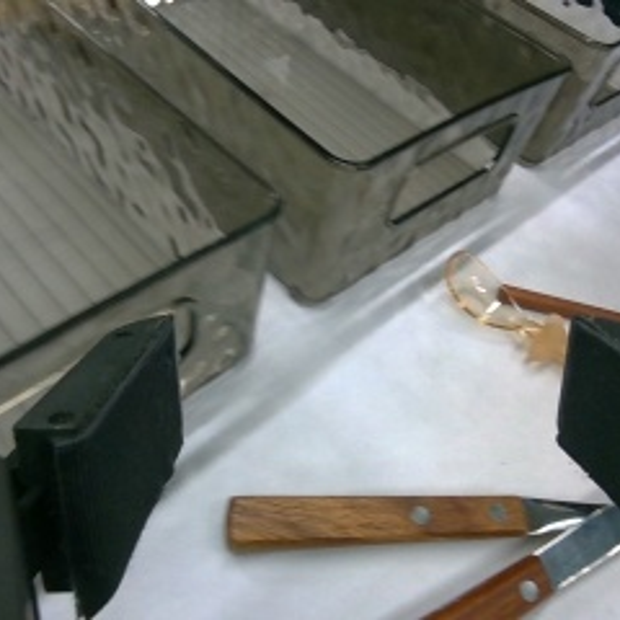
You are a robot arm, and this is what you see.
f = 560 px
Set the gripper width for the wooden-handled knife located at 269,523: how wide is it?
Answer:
1.3 cm
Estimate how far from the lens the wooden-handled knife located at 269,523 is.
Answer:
17.3 cm
